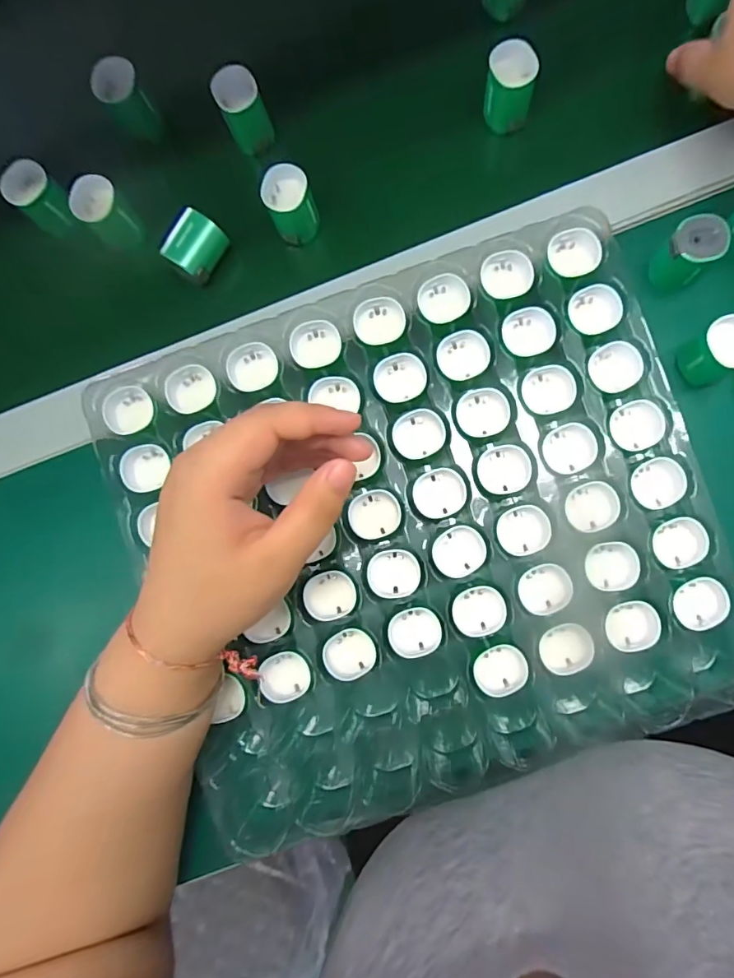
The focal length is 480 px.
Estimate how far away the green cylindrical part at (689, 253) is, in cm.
29.0
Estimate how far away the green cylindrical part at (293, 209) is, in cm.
31.4
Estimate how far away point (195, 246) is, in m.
0.307
